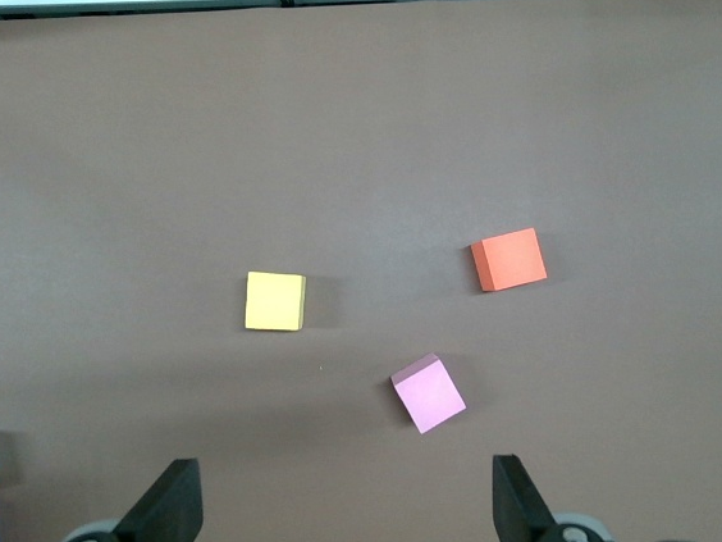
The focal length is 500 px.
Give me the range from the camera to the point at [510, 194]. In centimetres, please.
61.2 cm

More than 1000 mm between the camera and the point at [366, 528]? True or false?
false

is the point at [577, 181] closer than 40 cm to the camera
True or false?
false

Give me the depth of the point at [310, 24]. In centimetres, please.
62.2 cm

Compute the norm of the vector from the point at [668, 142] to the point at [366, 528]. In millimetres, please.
614 mm

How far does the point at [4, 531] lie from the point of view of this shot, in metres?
0.600 m

